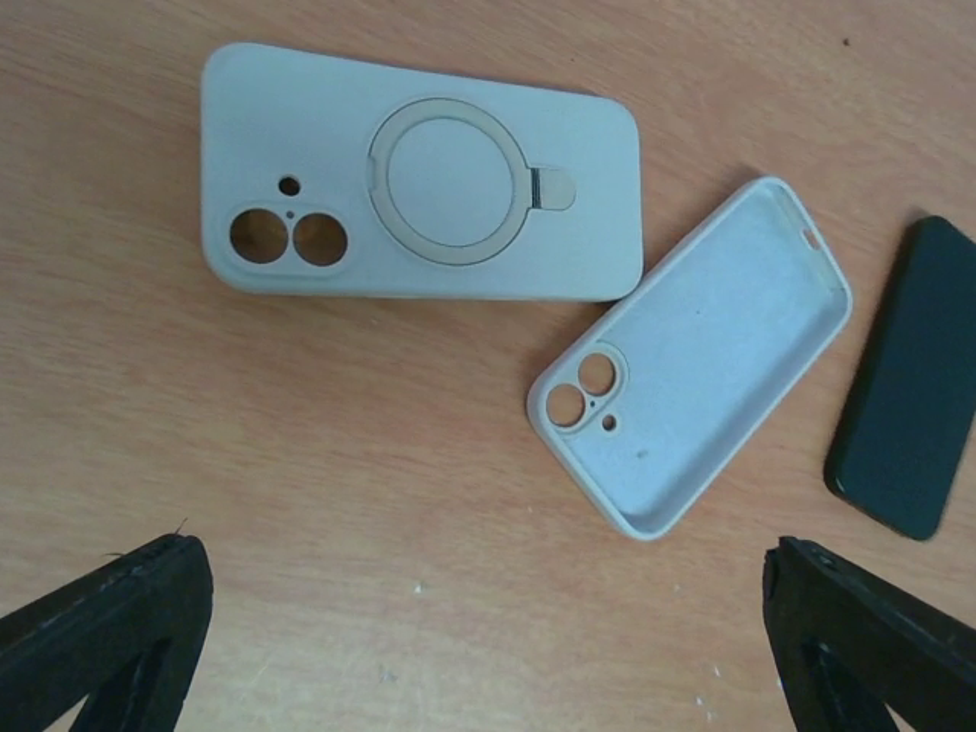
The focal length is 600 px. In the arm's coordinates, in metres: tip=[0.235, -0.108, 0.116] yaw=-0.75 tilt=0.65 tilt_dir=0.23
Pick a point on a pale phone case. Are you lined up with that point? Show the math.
Pale phone case: at (360, 179)
Spot straight below the gripper: (360, 486)
Error right in the picture: about -0.006 m
Error up in the picture: about 0.097 m
Picture right, in the arm's axes = (cos(yaw), sin(yaw)) = (cos(-0.75), sin(-0.75)) = (0.732, -0.682)
Picture up, in the arm's axes = (-sin(yaw), cos(yaw)) = (0.682, 0.732)
Move = error right * picture right + error up * picture up = -0.006 * (0.732, -0.682) + 0.097 * (0.682, 0.732) = (0.062, 0.075) m
Goal = tip + move = (0.235, -0.108) + (0.062, 0.075) = (0.297, -0.033) m
Distance to move = sqrt(0.062^2 + 0.075^2) = 0.097 m
Lined up (within 0.02 m)? 0.097 >= 0.02, so no
